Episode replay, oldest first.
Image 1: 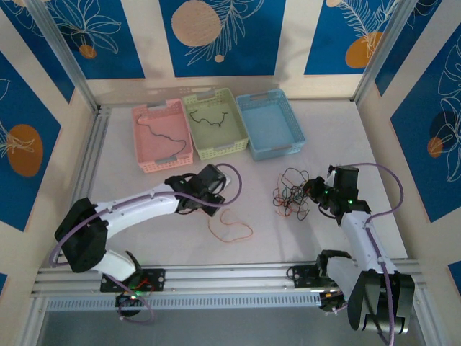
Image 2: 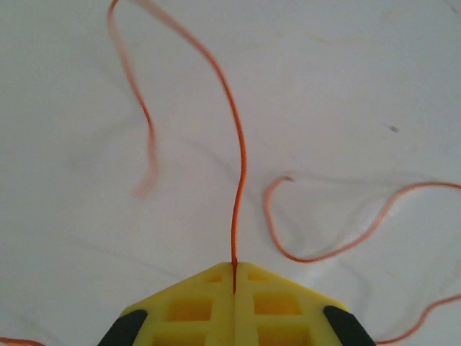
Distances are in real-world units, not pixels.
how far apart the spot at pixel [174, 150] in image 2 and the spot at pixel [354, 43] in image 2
129 mm.
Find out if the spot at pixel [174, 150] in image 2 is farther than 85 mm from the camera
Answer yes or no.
Yes.
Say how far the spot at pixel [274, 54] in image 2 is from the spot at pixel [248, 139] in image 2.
55 mm.
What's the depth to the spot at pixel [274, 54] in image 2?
173 mm.
